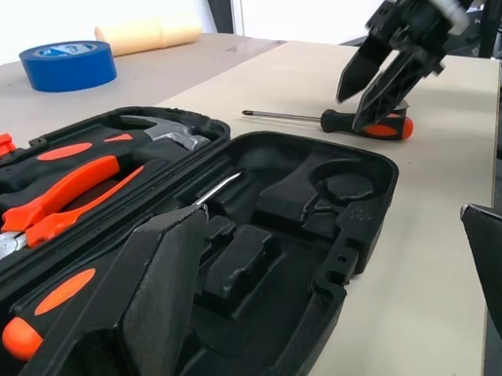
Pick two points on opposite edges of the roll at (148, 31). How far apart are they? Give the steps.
Physical span ≈ 4.8 cm
Edge pixels: (146, 20), (151, 49)
Apparent span = sqrt((151 - 146)^2 + (49 - 20)^2) = 29 px
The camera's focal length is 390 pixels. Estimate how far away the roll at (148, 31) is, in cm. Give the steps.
Distance = focal length * physical span / apparent span = 390 * 4.8 / 29 = 64.6 cm
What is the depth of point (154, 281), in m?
0.068
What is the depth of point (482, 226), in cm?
9.4
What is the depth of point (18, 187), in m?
0.254
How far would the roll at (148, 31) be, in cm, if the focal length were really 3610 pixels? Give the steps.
Distance = focal length * physical span / apparent span = 3610 * 4.8 / 29 = 597.5 cm
